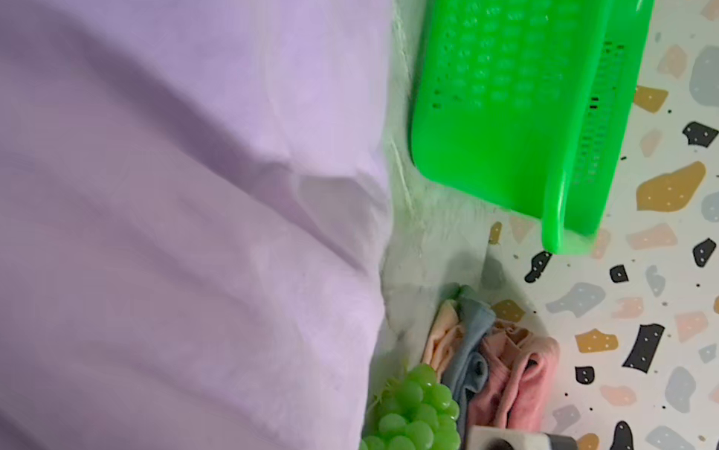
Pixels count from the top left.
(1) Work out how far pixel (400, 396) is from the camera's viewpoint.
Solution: 343 millimetres.
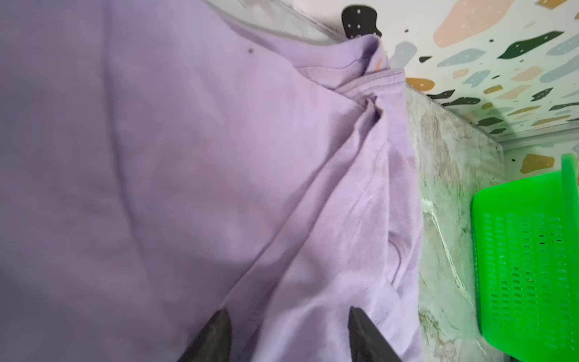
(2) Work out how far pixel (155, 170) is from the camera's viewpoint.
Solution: 88 millimetres.
